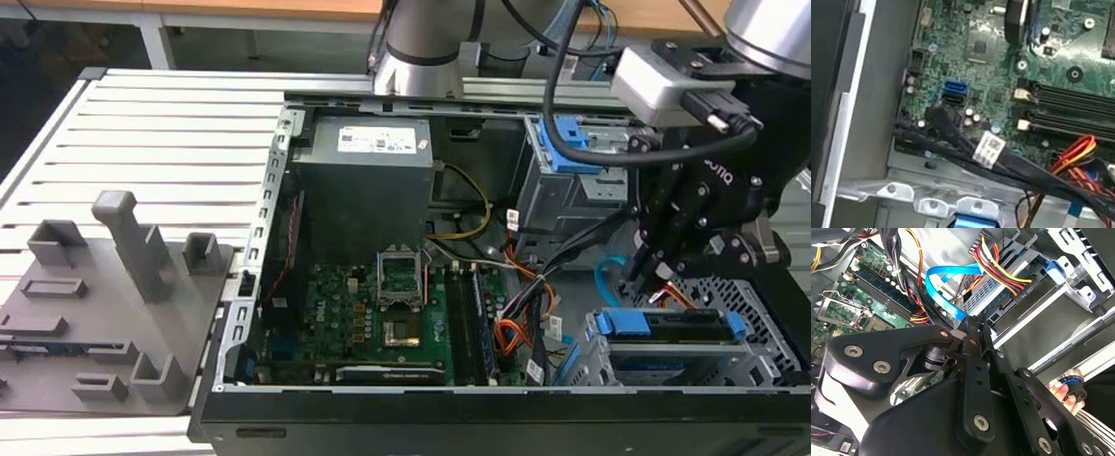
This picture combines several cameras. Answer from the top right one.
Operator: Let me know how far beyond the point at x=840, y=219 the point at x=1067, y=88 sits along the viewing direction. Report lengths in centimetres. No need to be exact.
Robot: 6cm.
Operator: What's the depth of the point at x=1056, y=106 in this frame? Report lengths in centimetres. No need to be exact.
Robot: 31cm.
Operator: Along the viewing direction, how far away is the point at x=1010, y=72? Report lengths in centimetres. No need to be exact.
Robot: 33cm.
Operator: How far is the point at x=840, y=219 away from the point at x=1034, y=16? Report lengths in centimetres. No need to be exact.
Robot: 19cm.
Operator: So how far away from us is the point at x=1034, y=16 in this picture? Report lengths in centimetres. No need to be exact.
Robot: 32cm.
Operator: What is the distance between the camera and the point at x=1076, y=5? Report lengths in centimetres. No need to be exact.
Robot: 33cm.
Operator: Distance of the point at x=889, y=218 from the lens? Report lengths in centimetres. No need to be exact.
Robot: 34cm.
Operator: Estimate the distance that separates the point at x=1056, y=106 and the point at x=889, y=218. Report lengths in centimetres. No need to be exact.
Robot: 15cm.
